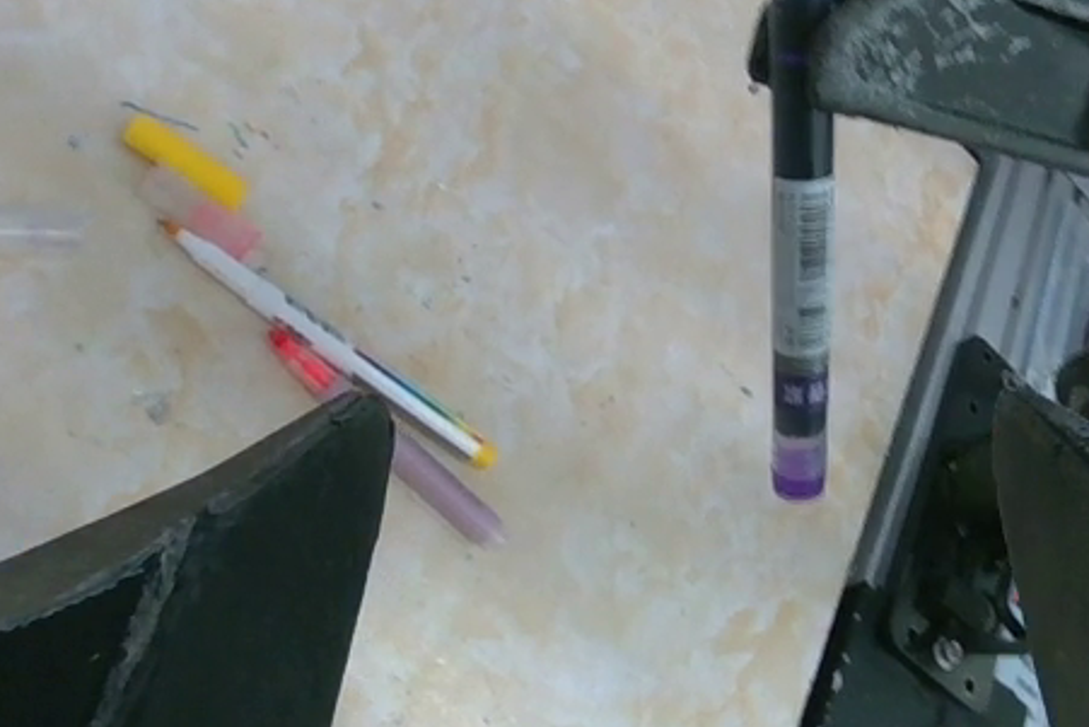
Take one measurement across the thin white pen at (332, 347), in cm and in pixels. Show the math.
Physical span ≈ 13.3 cm
Edge pixels: (162, 224), (491, 461)
Apparent span = √((491 − 162)² + (461 − 224)²) = 405 px
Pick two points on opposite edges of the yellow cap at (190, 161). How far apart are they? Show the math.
Physical span ≈ 4.1 cm
Edge pixels: (129, 124), (244, 195)
Apparent span = √((244 − 129)² + (195 − 124)²) = 135 px
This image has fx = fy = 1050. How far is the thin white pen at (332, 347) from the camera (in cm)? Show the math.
Depth = focal length × physical span / apparent span = 1050 × 13.3 / 405 = 34.5 cm
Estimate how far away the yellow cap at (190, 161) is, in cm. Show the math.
Depth = focal length × physical span / apparent span = 1050 × 4.1 / 135 = 31.9 cm
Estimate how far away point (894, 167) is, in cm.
61.7
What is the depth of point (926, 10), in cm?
14.8
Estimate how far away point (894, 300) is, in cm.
56.9
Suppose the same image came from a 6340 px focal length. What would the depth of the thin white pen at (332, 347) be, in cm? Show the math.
Depth = focal length × physical span / apparent span = 6340 × 13.3 / 405 = 208.2 cm
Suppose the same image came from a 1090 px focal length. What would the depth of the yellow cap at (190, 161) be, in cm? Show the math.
Depth = focal length × physical span / apparent span = 1090 × 4.1 / 135 = 33.1 cm
